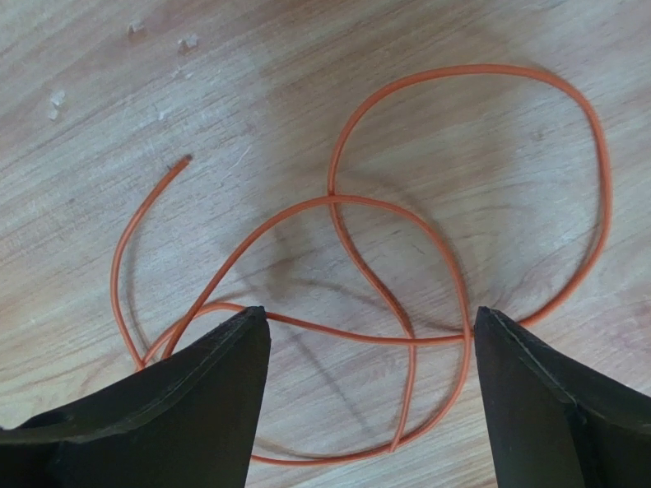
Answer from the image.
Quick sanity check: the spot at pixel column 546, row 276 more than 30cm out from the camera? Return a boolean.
False

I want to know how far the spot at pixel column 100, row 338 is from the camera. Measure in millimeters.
About 173mm.

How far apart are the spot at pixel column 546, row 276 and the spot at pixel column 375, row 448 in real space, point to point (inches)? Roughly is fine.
About 4in.

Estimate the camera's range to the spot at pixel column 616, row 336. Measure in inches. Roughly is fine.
About 6in.

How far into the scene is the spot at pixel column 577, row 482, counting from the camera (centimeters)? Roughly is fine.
About 7cm.

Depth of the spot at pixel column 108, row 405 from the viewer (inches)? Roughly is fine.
About 3in.

